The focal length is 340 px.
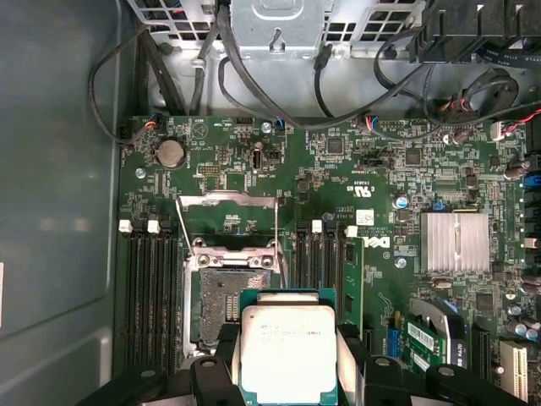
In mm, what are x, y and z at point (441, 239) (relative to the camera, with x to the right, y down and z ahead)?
(123, 24, 238)

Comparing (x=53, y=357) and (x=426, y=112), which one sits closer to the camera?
(x=53, y=357)

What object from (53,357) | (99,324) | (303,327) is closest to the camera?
(303,327)

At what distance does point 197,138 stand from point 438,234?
0.19 m

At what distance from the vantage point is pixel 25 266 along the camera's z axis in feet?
0.54

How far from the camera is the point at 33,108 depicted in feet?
0.55

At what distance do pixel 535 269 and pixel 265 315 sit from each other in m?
0.21

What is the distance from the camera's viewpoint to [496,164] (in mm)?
246

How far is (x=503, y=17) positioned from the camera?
17.7 cm

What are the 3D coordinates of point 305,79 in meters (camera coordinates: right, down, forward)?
(0.029, -0.101, 0.266)

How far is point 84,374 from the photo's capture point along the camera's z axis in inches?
8.65

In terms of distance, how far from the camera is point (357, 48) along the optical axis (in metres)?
0.27

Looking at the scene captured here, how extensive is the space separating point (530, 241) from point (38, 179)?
31.8cm

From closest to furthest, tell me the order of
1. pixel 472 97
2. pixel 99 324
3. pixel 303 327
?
pixel 303 327 → pixel 99 324 → pixel 472 97

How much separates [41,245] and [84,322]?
0.218 ft

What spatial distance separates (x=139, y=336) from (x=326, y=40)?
0.870ft

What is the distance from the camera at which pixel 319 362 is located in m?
0.15

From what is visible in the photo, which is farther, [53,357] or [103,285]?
[103,285]

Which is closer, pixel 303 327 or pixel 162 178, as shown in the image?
pixel 303 327

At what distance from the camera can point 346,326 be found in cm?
14.9

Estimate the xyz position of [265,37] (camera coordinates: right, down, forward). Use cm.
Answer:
(-0.2, -8.7, 17.3)

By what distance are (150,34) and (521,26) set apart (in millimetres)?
242

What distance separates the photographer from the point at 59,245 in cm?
18.9
